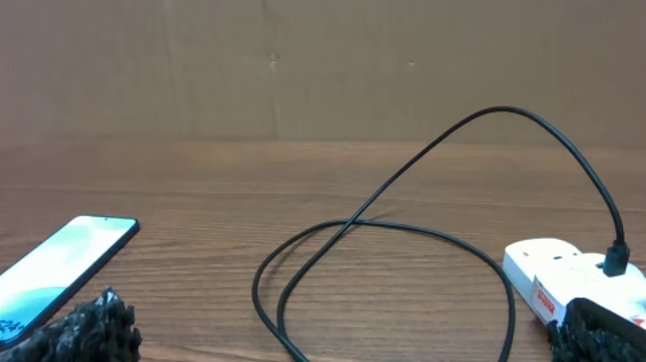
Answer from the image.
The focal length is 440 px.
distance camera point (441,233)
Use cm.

41.7

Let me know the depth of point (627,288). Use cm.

26.4

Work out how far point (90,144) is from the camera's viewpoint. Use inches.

26.5

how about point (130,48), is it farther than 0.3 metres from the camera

Yes.

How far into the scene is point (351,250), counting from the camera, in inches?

16.1

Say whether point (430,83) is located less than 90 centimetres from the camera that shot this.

Yes.

